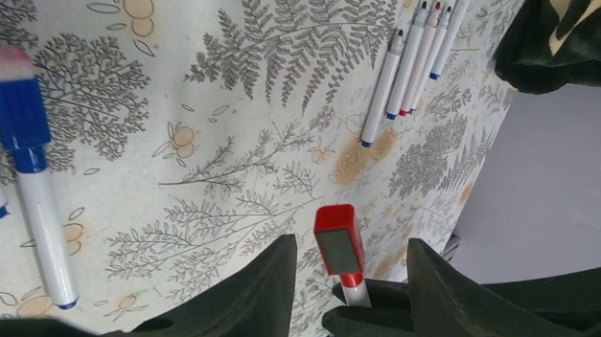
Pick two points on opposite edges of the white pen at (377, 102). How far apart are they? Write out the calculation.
True span ~ 8.7 cm
Edge pixels: (364, 146), (401, 30)
Span in the image = sqrt((401 - 364)**2 + (146 - 30)**2) = 122 px
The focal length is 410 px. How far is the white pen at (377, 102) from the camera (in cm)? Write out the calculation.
Depth = focal length * true span / span in the image = 410 * 8.7 / 122 = 29.2 cm
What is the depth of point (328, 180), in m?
0.309
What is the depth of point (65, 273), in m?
0.167
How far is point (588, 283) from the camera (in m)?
0.156
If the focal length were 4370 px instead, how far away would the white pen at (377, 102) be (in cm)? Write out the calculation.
Depth = focal length * true span / span in the image = 4370 * 8.7 / 122 = 311.6 cm
